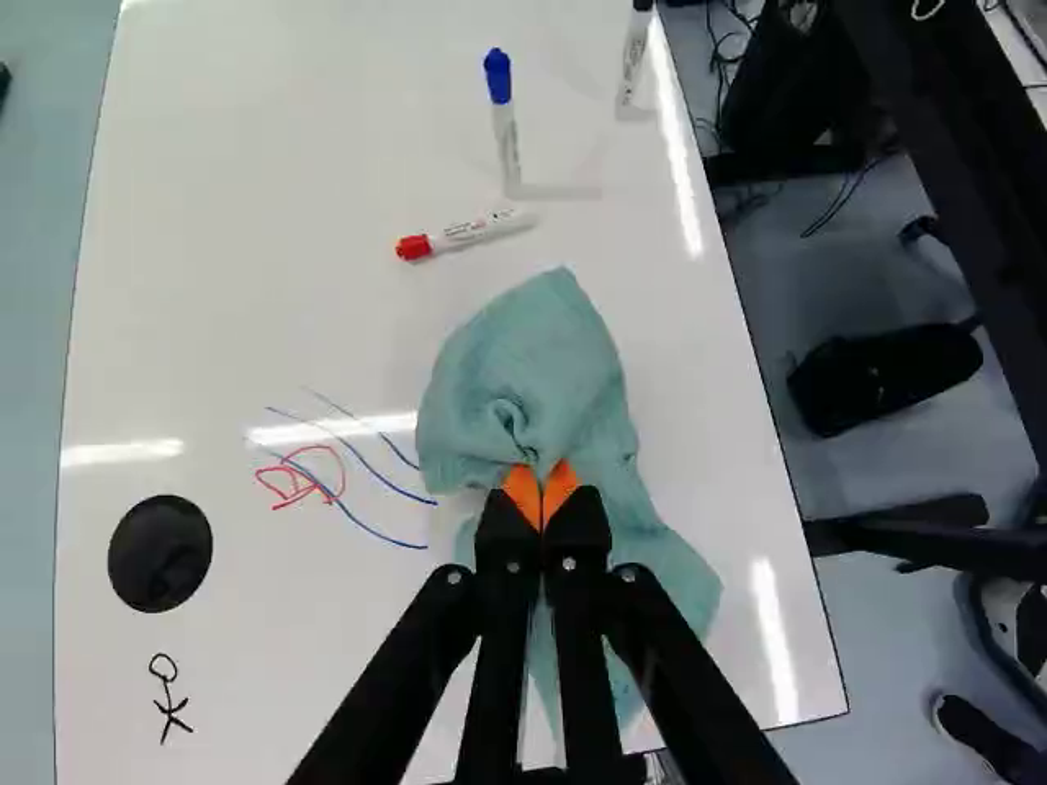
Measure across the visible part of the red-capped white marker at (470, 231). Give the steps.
Actual size ≈ 12.2 cm
Opposite edges: (396, 252), (530, 214)
Size in the image = √((530 − 396)² + (252 − 214)²) = 139 px
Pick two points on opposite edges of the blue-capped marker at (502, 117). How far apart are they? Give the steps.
Actual size ≈ 11.9 cm
Opposite edges: (495, 48), (510, 196)
Size in the image = √((510 − 495)² + (196 − 48)²) = 149 px
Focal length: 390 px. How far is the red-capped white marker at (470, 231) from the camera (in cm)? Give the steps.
Depth = focal length × actual size ÷ size in the image = 390 × 12.2 ÷ 139 = 34.2 cm
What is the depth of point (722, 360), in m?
0.331
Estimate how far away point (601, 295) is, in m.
0.344
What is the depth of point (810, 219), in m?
1.252
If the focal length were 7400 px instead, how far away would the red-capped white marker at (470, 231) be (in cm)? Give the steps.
Depth = focal length × actual size ÷ size in the image = 7400 × 12.2 ÷ 139 = 649.5 cm
